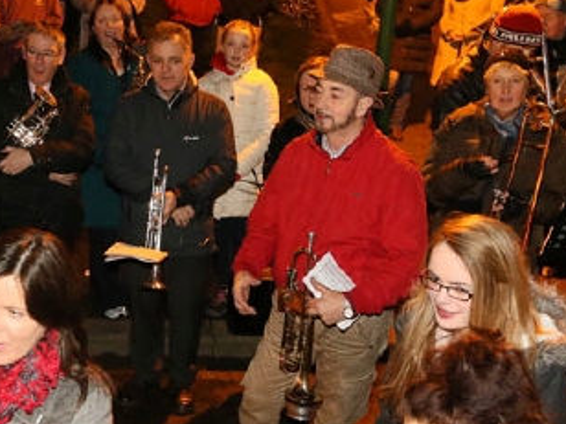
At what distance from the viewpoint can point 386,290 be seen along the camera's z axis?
14.1 feet

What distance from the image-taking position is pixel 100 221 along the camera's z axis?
634cm

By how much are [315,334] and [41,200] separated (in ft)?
6.73

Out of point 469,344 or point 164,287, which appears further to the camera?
point 164,287

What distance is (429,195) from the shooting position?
5519 mm

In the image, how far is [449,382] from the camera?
9.31ft

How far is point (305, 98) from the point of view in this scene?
5.89 m

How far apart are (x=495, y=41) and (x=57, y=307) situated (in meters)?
4.31

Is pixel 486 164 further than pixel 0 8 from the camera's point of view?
No

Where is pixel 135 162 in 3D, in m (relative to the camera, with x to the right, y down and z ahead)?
(-0.82, -0.27, 5.45)

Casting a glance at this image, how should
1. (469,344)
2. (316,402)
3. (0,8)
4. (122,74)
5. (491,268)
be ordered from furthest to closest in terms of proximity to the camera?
(0,8) → (122,74) → (316,402) → (491,268) → (469,344)

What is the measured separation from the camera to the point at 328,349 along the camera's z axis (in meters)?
4.48

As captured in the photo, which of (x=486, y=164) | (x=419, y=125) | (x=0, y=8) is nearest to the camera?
(x=486, y=164)

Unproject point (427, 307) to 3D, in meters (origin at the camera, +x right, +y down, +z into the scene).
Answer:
(0.51, 0.35, 3.79)

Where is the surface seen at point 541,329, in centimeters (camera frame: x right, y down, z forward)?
(90, 41, 374)

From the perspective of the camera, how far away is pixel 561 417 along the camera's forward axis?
12.4ft

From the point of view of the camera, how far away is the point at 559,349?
3.67 meters

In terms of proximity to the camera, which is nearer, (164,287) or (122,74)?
(164,287)

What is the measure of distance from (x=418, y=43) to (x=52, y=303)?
26.1 ft

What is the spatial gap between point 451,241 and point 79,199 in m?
3.05

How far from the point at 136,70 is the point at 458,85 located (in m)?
1.99

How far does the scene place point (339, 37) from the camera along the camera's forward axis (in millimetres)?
10795

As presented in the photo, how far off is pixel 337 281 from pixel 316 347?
0.40m
